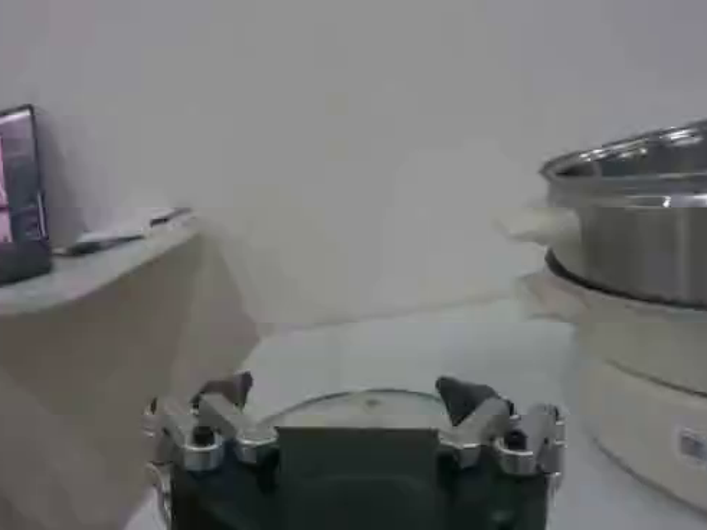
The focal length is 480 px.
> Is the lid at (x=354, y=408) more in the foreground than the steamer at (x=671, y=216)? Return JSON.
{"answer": false}
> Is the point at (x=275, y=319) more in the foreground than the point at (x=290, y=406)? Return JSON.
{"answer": false}
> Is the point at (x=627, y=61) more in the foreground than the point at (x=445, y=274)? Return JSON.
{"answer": true}
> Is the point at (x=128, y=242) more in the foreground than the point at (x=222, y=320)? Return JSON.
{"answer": true}
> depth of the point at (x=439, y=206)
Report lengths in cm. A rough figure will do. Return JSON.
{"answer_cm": 72}
